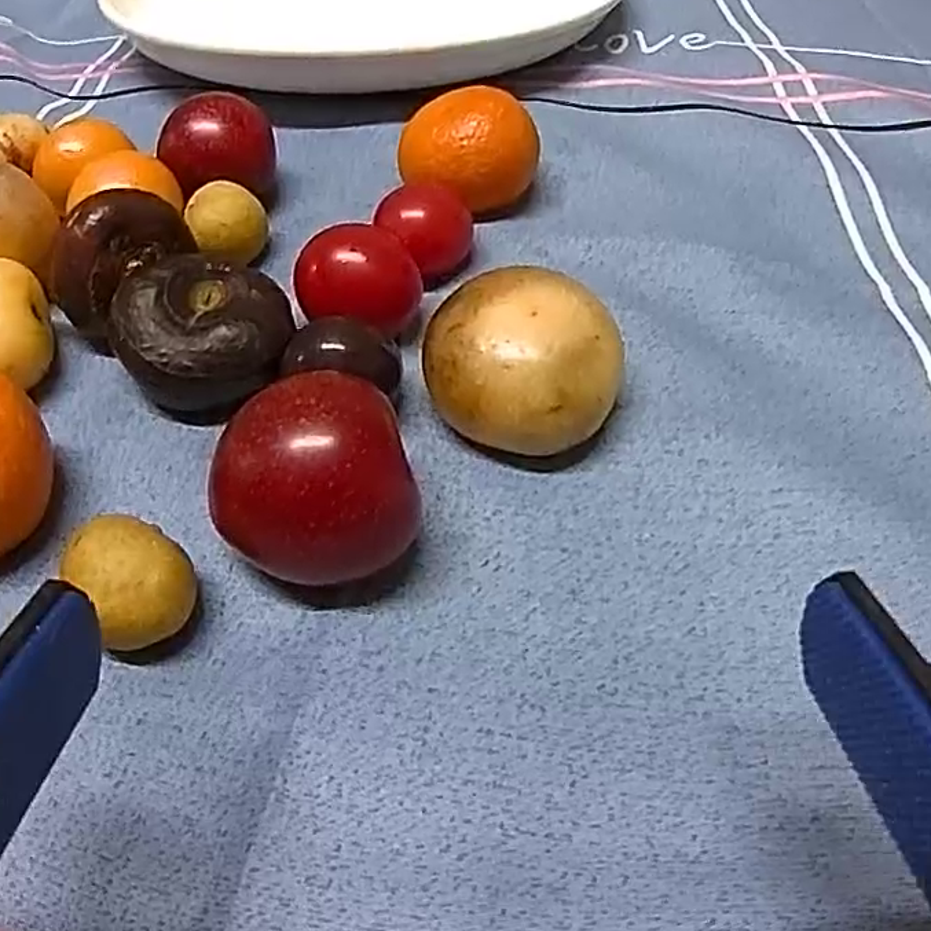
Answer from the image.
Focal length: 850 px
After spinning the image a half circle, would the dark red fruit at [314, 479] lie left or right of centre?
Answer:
right
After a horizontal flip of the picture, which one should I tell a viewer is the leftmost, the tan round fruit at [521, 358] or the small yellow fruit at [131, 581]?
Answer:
the tan round fruit
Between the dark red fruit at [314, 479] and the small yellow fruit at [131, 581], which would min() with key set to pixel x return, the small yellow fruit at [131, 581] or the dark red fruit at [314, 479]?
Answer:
the small yellow fruit
